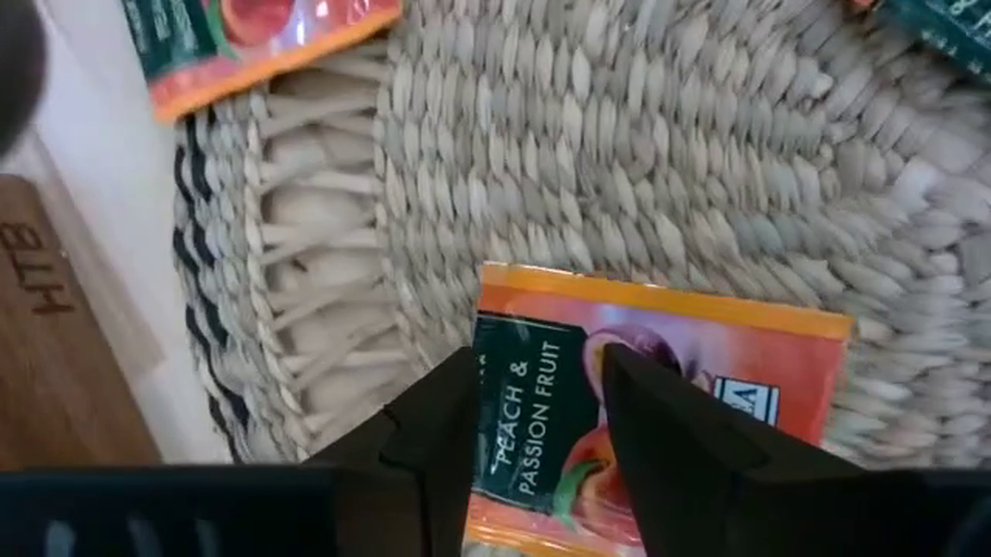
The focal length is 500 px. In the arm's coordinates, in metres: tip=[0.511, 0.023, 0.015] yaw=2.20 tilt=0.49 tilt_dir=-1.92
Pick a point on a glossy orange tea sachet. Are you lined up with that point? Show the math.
Glossy orange tea sachet: pixel (790, 359)
Spot straight below the gripper: (545, 370)
Gap right in the image ~ 0.047 m
Gap up in the image ~ 0.004 m
Image right, in the arm's axes = (cos(yaw), sin(yaw)) = (cos(2.20), sin(2.20)) = (-0.589, 0.808)
Image up, in the arm's axes = (-sin(yaw), cos(yaw)) = (-0.808, -0.589)
Move = gap right * image right + gap up * image up = 0.047 * (-0.589, 0.808) + 0.004 * (-0.808, -0.589) = (-0.031, 0.036) m
Goal = tip + move = (0.511, 0.023) + (-0.031, 0.036) = (0.480, 0.059) m
Length of the move = sqrt((-0.031)**2 + 0.036**2) = 0.048 m
Lined up (within 0.02 m)? 0.048 >= 0.02, so no
